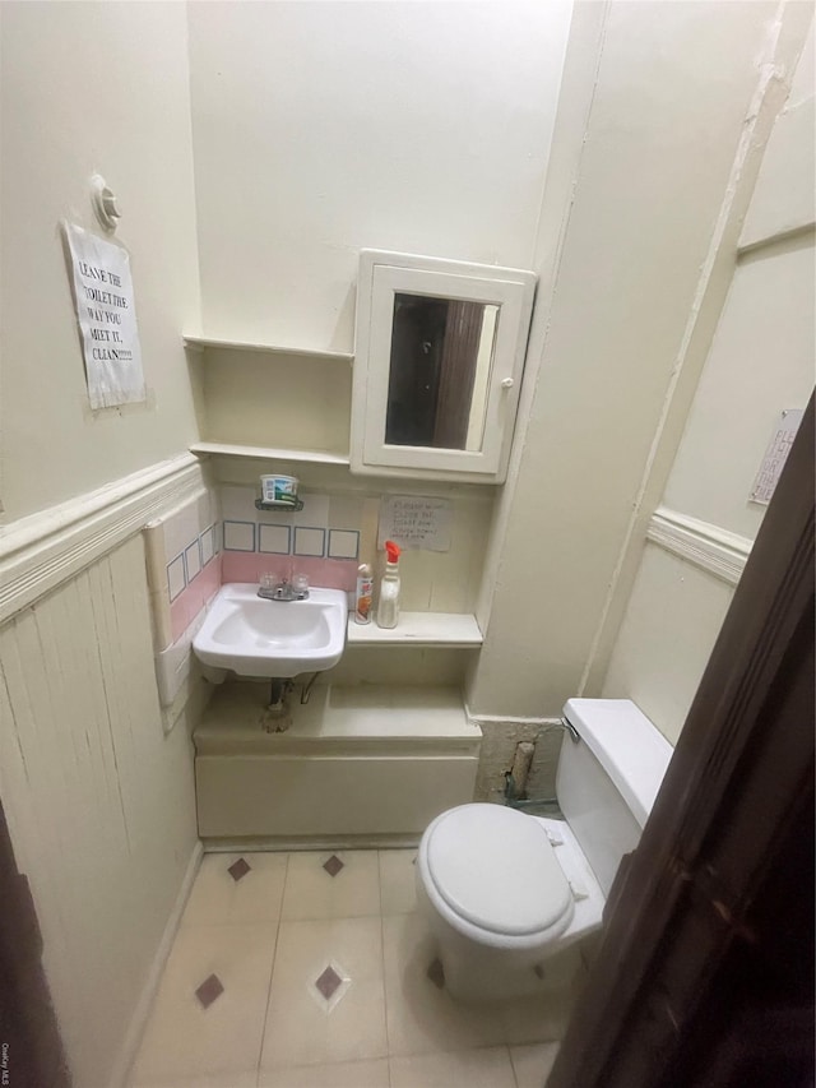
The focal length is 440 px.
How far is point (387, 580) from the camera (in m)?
1.42
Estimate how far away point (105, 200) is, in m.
0.74
